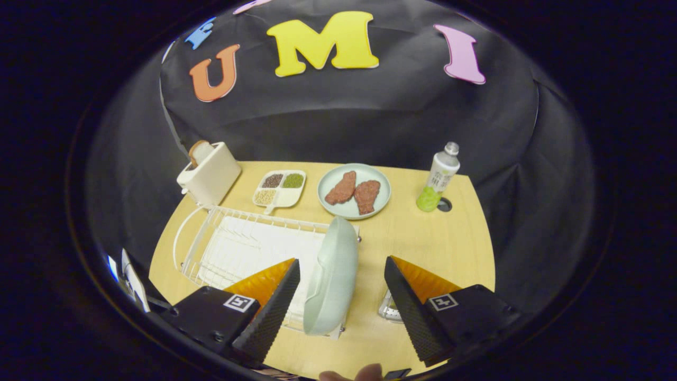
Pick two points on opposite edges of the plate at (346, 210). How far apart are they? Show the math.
Real size ~ 21.1 cm
Edges: (317, 191), (390, 191)
Apparent size = 390 - 317 = 73 px
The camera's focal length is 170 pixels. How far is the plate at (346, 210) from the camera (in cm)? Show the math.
Depth = focal length * real size / apparent size = 170 * 21.1 / 73 = 49.1 cm
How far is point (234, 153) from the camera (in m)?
0.723
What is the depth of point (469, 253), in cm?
33.0
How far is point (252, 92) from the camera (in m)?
0.451
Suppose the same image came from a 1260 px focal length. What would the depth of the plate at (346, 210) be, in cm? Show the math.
Depth = focal length * real size / apparent size = 1260 * 21.1 / 73 = 364.2 cm
